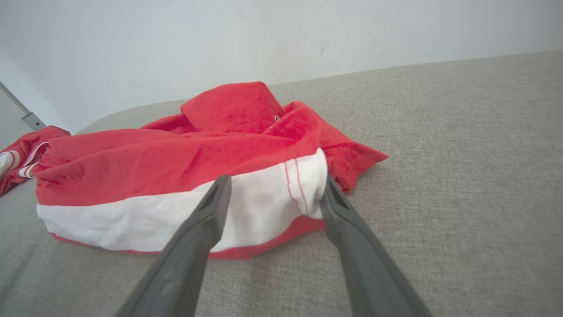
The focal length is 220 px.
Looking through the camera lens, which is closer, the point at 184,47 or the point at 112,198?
the point at 112,198

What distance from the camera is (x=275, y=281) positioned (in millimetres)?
124

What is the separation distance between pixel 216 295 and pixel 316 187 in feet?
0.297

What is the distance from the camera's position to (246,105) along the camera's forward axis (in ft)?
0.612

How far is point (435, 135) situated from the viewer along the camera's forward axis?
0.560 feet

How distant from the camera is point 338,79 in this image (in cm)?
32.7

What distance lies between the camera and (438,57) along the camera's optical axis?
425 millimetres

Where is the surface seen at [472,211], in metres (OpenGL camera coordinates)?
(0.109, -0.021, -0.122)

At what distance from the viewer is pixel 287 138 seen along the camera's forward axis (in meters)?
0.143

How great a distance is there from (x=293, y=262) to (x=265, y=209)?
3.8cm

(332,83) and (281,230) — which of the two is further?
(332,83)

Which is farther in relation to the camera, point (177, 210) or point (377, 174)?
point (377, 174)

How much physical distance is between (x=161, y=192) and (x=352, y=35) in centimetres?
48.3

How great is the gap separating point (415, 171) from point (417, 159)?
1.3 centimetres

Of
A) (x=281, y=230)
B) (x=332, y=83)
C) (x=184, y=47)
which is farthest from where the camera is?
(x=184, y=47)

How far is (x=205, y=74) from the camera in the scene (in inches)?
23.17

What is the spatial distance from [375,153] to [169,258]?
134 millimetres

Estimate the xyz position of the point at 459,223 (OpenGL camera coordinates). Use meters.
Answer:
(0.099, -0.027, -0.119)

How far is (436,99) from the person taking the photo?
0.209 metres

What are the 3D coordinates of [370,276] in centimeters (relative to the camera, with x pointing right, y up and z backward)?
(2.6, -3.0, -6.4)

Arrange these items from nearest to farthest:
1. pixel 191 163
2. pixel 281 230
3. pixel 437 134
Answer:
1. pixel 281 230
2. pixel 191 163
3. pixel 437 134

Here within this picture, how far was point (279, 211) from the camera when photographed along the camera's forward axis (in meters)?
0.118

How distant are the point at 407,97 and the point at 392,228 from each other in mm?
162
